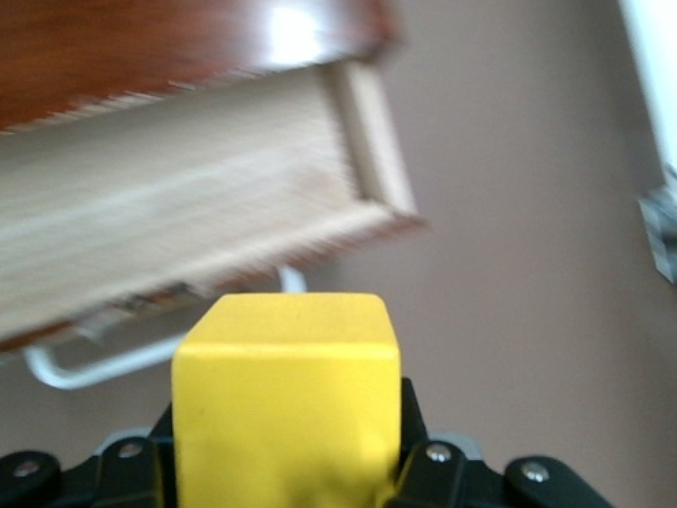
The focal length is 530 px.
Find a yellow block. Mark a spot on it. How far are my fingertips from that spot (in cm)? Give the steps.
Where the fingertips would meet: pixel (302, 405), depth ≈ 16.4 cm
Yellow block: pixel (286, 381), depth ≈ 11.3 cm
Forward = object depth − fingertip depth = 11.3 − 16.4 = -5.1 cm
Right of the fingertips ≈ 0.0 cm
Down from the fingertips ≈ -2.4 cm
Total distance = √(forward² + right² + down²) = √((-5.1)² + 0.0² + (-2.4)²) = 5.6 cm
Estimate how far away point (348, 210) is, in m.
0.377
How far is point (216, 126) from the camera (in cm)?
36.0
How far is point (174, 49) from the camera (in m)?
0.273
